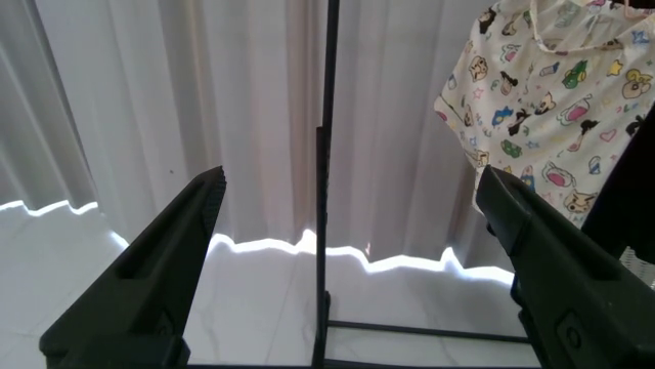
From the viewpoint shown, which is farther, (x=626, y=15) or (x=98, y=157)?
(x=98, y=157)

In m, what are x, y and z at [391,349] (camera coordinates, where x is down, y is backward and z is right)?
(0.527, -1.091, 0.223)

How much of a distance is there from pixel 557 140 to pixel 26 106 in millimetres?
1717

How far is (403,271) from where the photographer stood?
1361 mm

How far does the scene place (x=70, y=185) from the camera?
57.87 inches

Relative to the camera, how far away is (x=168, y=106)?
1.13 meters

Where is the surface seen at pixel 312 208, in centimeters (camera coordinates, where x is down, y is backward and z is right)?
(8.4, -136.0, -4.4)

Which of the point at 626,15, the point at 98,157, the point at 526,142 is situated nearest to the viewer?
the point at 626,15

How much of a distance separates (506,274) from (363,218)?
61.0 centimetres

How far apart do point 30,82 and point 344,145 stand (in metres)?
1.19

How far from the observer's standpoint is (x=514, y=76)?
66.3cm

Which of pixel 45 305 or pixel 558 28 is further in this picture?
pixel 45 305

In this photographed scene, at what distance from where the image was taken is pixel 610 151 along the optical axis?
54.9 cm

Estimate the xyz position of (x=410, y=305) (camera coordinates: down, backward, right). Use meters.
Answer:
(0.436, -1.233, 0.323)

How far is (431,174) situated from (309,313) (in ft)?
2.17

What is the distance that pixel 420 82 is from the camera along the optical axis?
3.456ft

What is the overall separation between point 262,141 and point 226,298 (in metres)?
0.59

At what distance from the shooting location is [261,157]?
1.23 meters

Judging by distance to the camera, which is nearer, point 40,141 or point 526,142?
point 526,142

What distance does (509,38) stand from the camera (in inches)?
25.97

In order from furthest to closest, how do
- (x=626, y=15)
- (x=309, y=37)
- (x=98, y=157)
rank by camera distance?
(x=98, y=157)
(x=309, y=37)
(x=626, y=15)

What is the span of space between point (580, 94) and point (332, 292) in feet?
3.24

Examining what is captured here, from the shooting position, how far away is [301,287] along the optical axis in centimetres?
128.4
